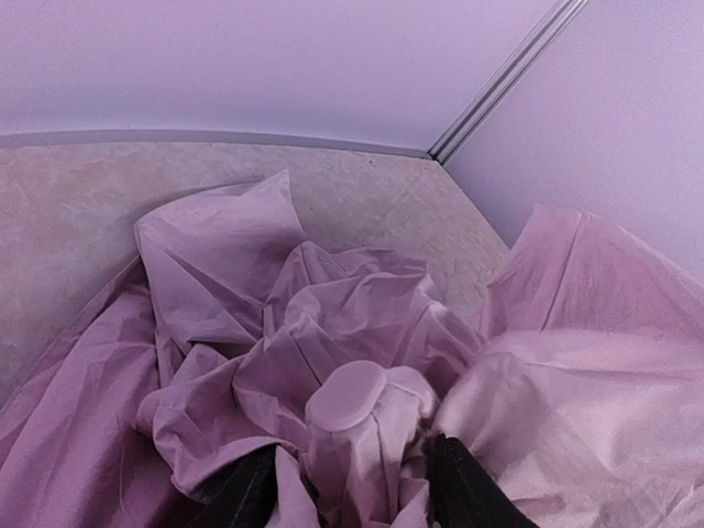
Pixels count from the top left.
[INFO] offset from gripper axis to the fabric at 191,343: left: 95 mm, then down: 47 mm
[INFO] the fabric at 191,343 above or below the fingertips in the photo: above
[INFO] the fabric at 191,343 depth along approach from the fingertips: 107 mm
